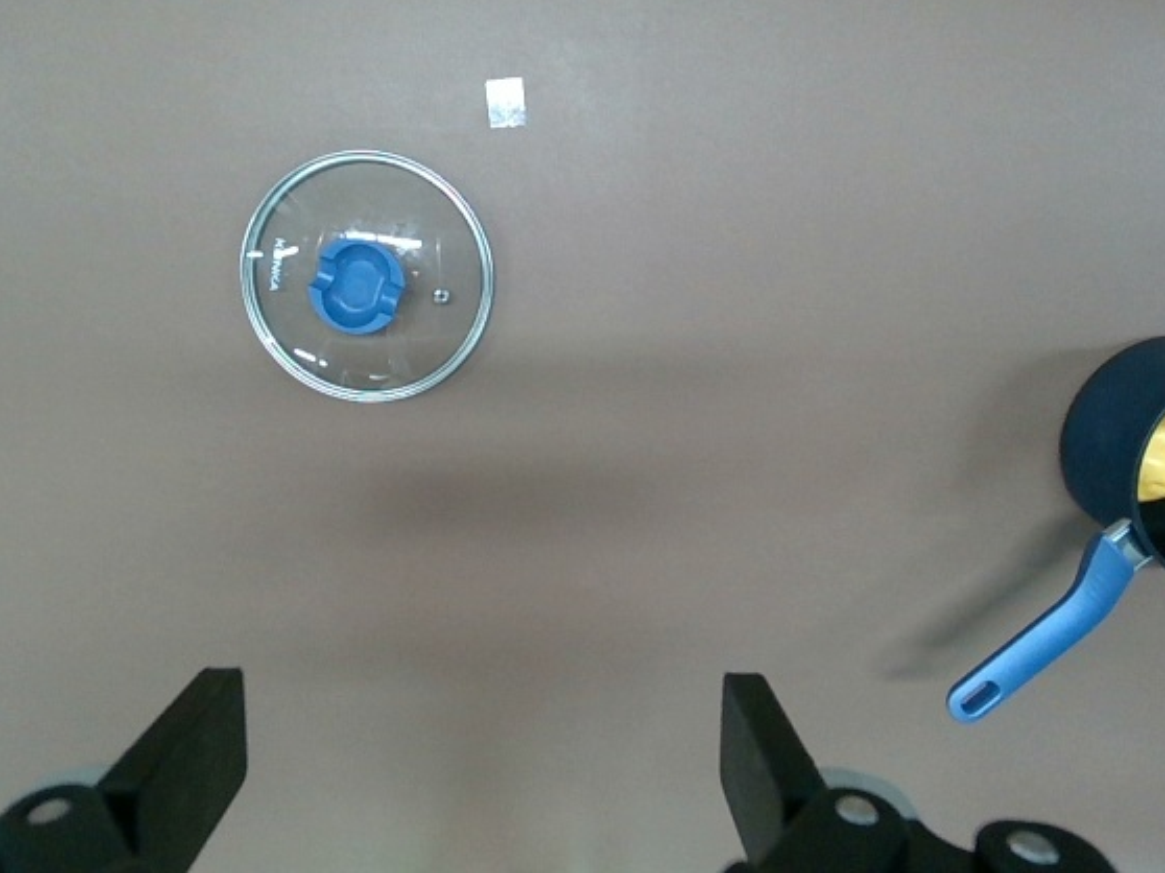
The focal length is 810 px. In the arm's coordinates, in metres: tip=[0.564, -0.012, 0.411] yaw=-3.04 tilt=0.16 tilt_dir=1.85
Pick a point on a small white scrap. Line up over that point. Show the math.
Small white scrap: at (508, 103)
Spot straight below the gripper: (506, 322)
Gap right in the picture ≈ 0.006 m
Gap up in the picture ≈ 0.146 m
Picture right, in the arm's axes = (cos(yaw), sin(yaw)) = (cos(-3.04), sin(-3.04)) = (-0.995, -0.101)
Picture up, in the arm's axes = (-sin(yaw), cos(yaw)) = (0.101, -0.995)
Move = gap right × picture right + gap up × picture up = 0.006 × (-0.995, -0.101) + 0.146 × (0.101, -0.995) = (0.009, -0.146) m
Target = tip + move = (0.564, -0.012) + (0.009, -0.146) = (0.573, -0.158) m
Distance to move = √(0.009² + (-0.146)²) = 0.146 m
Lined up before moving (within 0.02 m)? 0.146 ≥ 0.02, so no
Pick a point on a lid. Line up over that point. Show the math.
Lid: at (366, 276)
Spot straight below the gripper: (506, 322)
Gap right in the picture ≈ -0.091 m
Gap up in the picture ≈ 0.037 m
Picture right, in the arm's axes = (cos(yaw), sin(yaw)) = (cos(-3.04), sin(-3.04)) = (-0.995, -0.101)
Picture up, in the arm's axes = (-sin(yaw), cos(yaw)) = (0.101, -0.995)
Move = gap right × picture right + gap up × picture up = -0.091 × (-0.995, -0.101) + 0.037 × (0.101, -0.995) = (0.094, -0.028) m
Target = tip + move = (0.564, -0.012) + (0.094, -0.028) = (0.658, -0.040) m
Distance to move = √(0.094² + (-0.028)²) = 0.098 m
Lined up before moving (within 0.02 m)? 0.098 ≥ 0.02, so no
